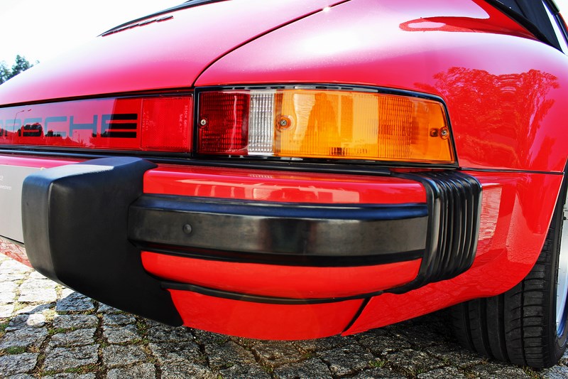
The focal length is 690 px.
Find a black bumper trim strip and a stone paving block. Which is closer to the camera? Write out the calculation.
Black bumper trim strip: at (277, 227), depth ≈ 78.3 cm
Stone paving block: at (414, 361), depth ≈ 121.1 cm
Comparison: 78.3 < 121.1
Closer: black bumper trim strip
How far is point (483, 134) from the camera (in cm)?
94.1
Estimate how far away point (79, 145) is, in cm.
98.7
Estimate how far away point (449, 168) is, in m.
0.914
